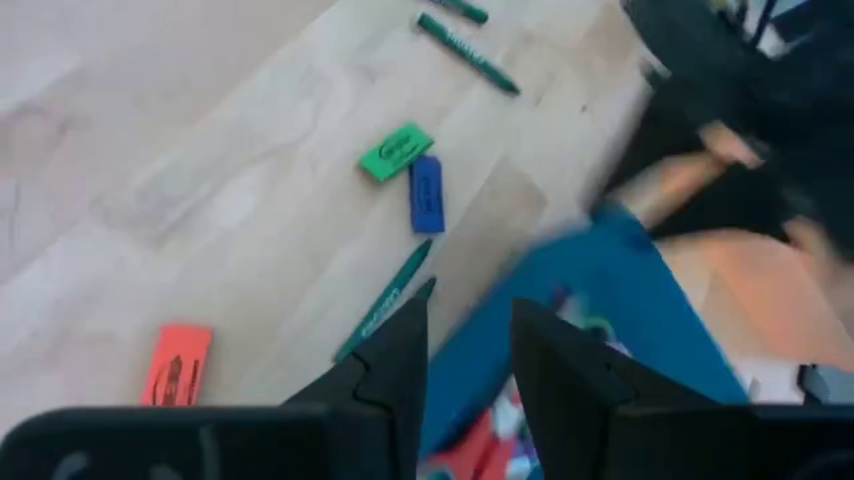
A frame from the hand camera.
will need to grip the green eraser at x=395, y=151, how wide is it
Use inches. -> Maybe 0.8 inches.
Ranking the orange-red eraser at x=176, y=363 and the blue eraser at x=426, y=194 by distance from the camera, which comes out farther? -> The blue eraser is further away.
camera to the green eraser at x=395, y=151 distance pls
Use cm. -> It's about 25.3 centimetres away.
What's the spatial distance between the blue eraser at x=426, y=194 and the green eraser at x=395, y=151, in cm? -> About 3.1 centimetres apart.
